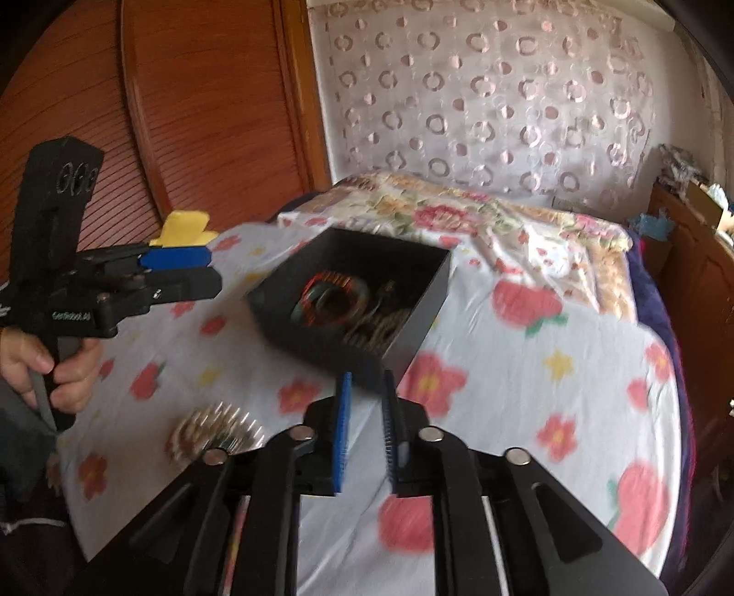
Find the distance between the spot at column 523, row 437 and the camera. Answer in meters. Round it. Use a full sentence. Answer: Relative to the camera, the spot at column 523, row 437 sits at a depth of 0.16 meters.
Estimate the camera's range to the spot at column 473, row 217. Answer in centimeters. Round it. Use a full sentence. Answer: The camera sees the spot at column 473, row 217 at a depth of 99 centimeters.
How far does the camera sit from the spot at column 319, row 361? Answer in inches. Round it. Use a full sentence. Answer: The spot at column 319, row 361 is at a depth of 8 inches.
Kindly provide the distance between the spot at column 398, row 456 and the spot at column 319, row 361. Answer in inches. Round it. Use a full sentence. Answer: A string stretched from the spot at column 398, row 456 to the spot at column 319, row 361 would measure 6 inches.
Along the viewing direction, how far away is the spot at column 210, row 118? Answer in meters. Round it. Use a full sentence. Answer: From the viewpoint of this photo, the spot at column 210, row 118 is 0.70 meters away.
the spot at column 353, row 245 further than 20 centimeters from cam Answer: yes
